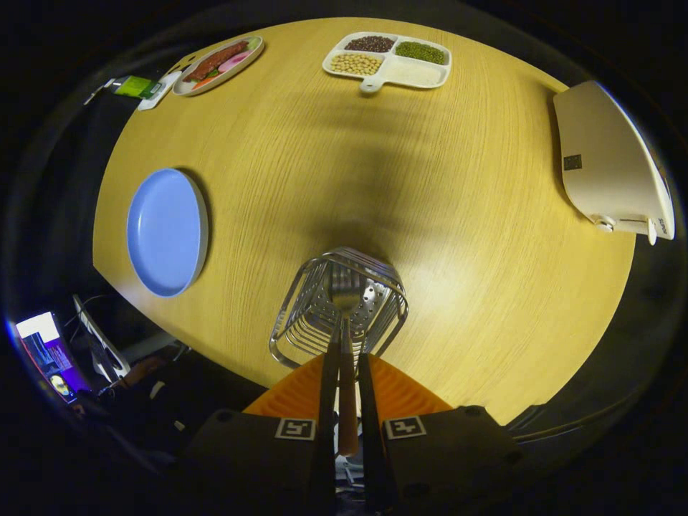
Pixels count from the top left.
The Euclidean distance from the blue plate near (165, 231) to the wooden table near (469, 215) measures 41.4 cm.
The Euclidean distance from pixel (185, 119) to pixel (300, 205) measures 32.0 cm.
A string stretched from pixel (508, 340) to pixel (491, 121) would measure 30.1 cm.
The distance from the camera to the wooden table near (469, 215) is 21.3 cm.
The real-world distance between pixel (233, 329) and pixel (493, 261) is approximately 34.5 cm.
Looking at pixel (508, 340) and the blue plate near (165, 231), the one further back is the blue plate near (165, 231).
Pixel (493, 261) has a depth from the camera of 21.2 cm.
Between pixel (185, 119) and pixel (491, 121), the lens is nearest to pixel (491, 121).
